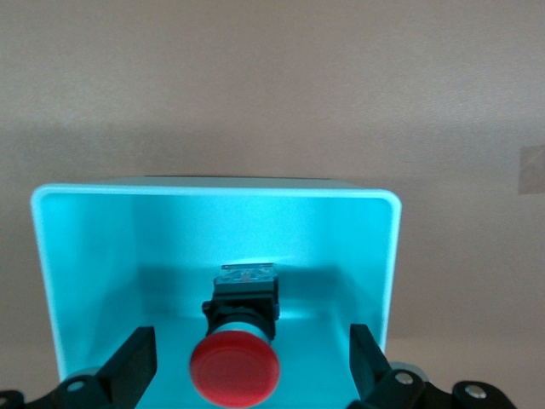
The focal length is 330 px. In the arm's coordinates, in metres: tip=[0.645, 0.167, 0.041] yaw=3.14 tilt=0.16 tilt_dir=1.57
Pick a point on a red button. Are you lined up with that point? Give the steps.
Red button: at (236, 372)
Where the gripper would land: (254, 333)
Offset right in the picture ≈ -0.006 m
Offset up in the picture ≈ -0.001 m
Picture right, in the arm's axes = (cos(yaw), sin(yaw)) = (cos(3.14), sin(3.14)) = (-1.000, 0.002)
Picture up, in the arm's axes = (-sin(yaw), cos(yaw)) = (-0.002, -1.000)
Move = offset right * picture right + offset up * picture up = -0.006 * (-1.000, 0.002) + (-0.001) * (-0.002, -1.000) = (0.006, 0.001) m
Target = tip + move = (0.645, 0.167) + (0.006, 0.001) = (0.651, 0.168) m
Length of the move = sqrt(0.006^2 + 0.001^2) = 0.006 m
Lined up (within 0.02 m)? 0.006 < 0.02, so yes
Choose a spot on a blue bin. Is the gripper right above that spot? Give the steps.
Blue bin: at (384, 256)
Where the gripper would land: (254, 333)
Offset right in the picture ≈ 0.059 m
Offset up in the picture ≈ 0.045 m
Picture right, in the arm's axes = (cos(yaw), sin(yaw)) = (cos(3.14), sin(3.14)) = (-1.000, 0.002)
Picture up, in the arm's axes = (-sin(yaw), cos(yaw)) = (-0.002, -1.000)
Move = offset right * picture right + offset up * picture up = 0.059 * (-1.000, 0.002) + 0.045 * (-0.002, -1.000) = (-0.059, -0.045) m
Target = tip + move = (0.645, 0.167) + (-0.059, -0.045) = (0.586, 0.122) m
Length of the move = sqrt((-0.059)^2 + (-0.045)^2) = 0.074 m
Lined up (within 0.02 m)? 0.074 >= 0.02, so no
